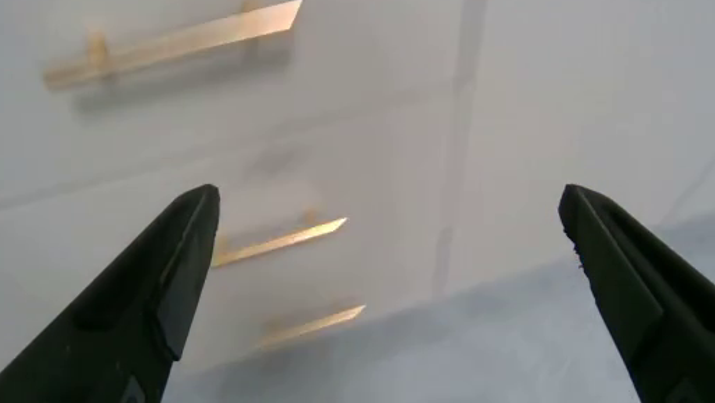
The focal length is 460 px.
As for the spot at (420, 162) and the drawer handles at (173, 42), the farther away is the spot at (420, 162).
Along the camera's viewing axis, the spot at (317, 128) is 37.5 cm out.
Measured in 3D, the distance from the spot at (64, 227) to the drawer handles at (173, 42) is 19.4 cm.
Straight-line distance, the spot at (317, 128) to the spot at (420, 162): 12.1 cm.
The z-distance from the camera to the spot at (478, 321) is 85.2 cm.
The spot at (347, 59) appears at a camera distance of 33.5 cm.
